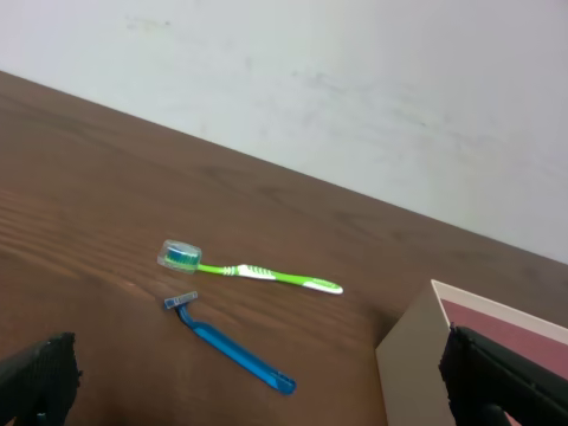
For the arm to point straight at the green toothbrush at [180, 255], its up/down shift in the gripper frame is 11.1 cm down.
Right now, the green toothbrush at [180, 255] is 25.4 cm from the gripper tips.
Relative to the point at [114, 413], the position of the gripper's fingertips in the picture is higher.
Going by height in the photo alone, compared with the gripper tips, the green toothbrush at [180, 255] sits higher.
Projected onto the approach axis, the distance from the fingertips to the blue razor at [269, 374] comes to 13.0 cm.
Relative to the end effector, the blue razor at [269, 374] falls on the right.
